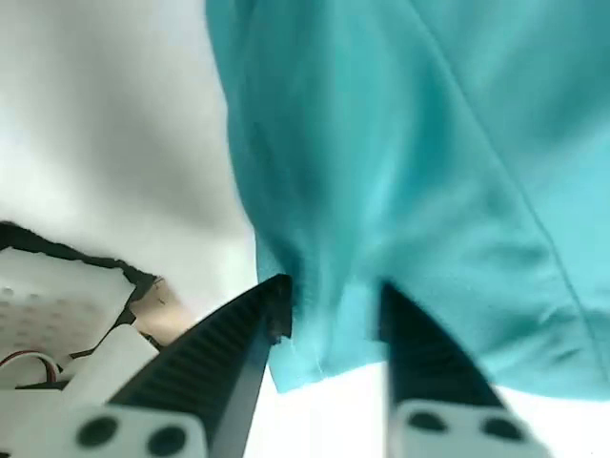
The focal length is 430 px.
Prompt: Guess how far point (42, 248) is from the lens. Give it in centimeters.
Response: 15.9

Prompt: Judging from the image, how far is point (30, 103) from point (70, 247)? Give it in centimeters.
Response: 5.2

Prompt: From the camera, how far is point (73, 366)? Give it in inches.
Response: 6.2

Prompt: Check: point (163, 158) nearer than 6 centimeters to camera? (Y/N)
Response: N

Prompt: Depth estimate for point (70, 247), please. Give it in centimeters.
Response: 15.6

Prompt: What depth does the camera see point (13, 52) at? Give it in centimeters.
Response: 11.9

